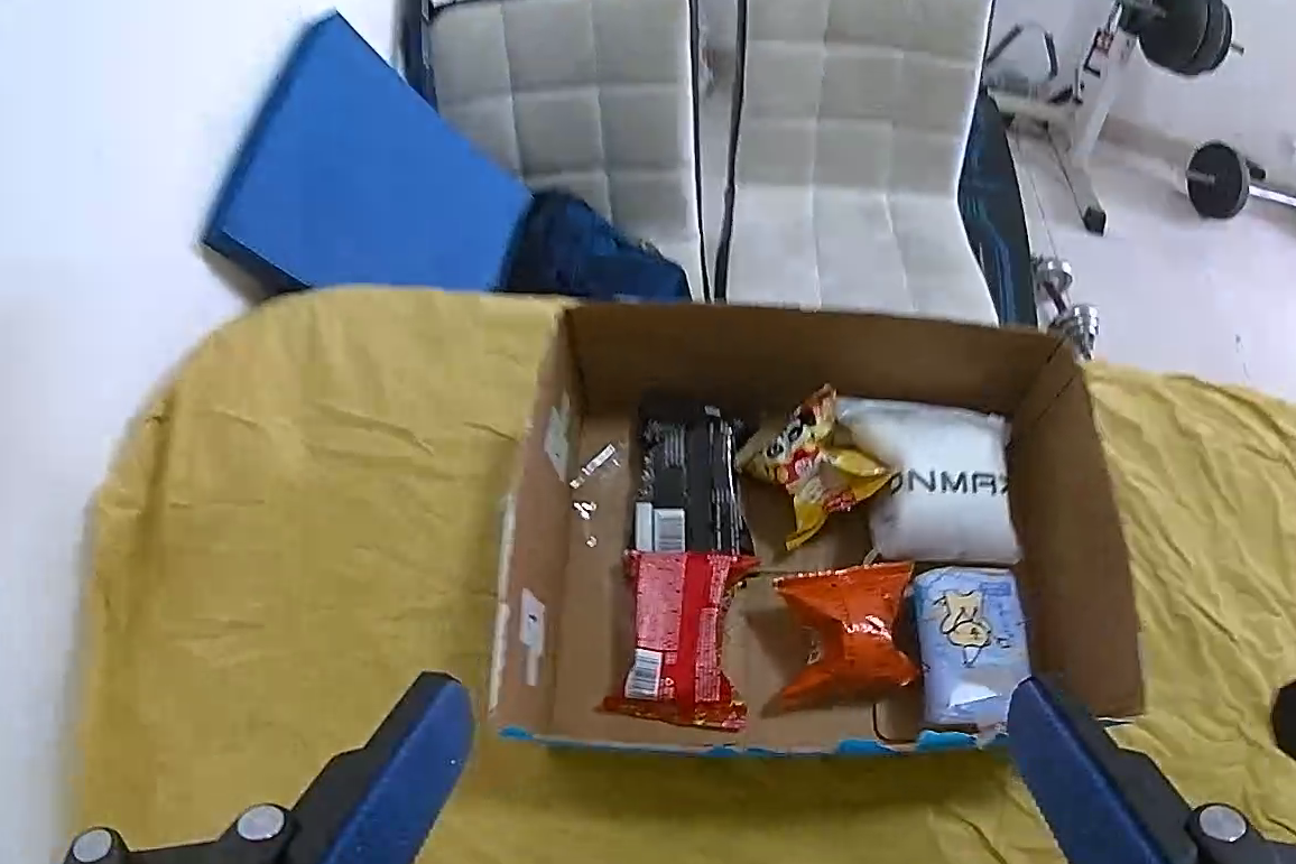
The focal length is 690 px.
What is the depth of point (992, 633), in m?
0.393
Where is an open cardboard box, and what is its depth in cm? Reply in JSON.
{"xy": [1091, 526], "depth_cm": 38.5}
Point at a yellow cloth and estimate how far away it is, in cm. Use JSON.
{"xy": [306, 526], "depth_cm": 43.4}
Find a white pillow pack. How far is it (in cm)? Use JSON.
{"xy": [945, 481], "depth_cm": 41.2}
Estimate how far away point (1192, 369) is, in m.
1.516
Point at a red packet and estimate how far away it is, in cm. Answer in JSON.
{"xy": [676, 638], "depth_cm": 38.7}
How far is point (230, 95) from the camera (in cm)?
44.5
